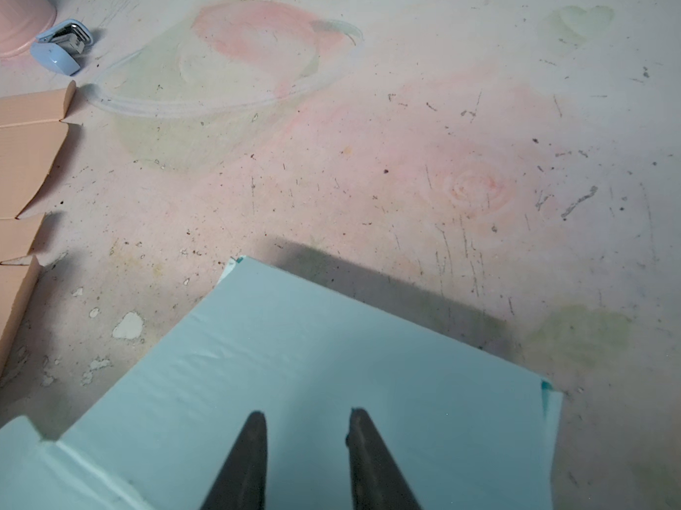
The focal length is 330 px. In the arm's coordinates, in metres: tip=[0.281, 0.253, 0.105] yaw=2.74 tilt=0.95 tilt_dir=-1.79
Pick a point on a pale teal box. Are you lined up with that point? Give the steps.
Pale teal box: at (307, 368)
Going straight down, the gripper lands at: (313, 426)
Offset right in the image ≈ -0.003 m
Offset up in the image ≈ 0.017 m
Image right, in the arm's axes = (cos(yaw), sin(yaw)) = (cos(2.74), sin(2.74)) = (-0.920, 0.391)
Image up, in the arm's axes = (-sin(yaw), cos(yaw)) = (-0.391, -0.920)
Move = offset right × image right + offset up × image up = -0.003 × (-0.920, 0.391) + 0.017 × (-0.391, -0.920) = (-0.004, -0.017) m
Target = tip + move = (0.281, 0.253) + (-0.004, -0.017) = (0.277, 0.236) m
Distance to move = √((-0.004)² + (-0.017)²) = 0.017 m
Lined up (within 0.02 m)? 0.017 < 0.02, so yes
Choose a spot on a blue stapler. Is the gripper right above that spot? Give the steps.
Blue stapler: at (61, 49)
Going straight down, the gripper lands at: (313, 426)
Offset right in the image ≈ -0.260 m
Offset up in the image ≈ 0.311 m
Image right, in the arm's axes = (cos(yaw), sin(yaw)) = (cos(2.74), sin(2.74)) = (-0.920, 0.391)
Image up, in the arm's axes = (-sin(yaw), cos(yaw)) = (-0.391, -0.920)
Move = offset right × image right + offset up × image up = -0.260 × (-0.920, 0.391) + 0.311 × (-0.391, -0.920) = (0.118, -0.388) m
Target = tip + move = (0.281, 0.253) + (0.118, -0.388) = (0.399, -0.135) m
Distance to move = √(0.118² + (-0.388)²) = 0.406 m
Lined up (within 0.02 m)? 0.406 ≥ 0.02, so no
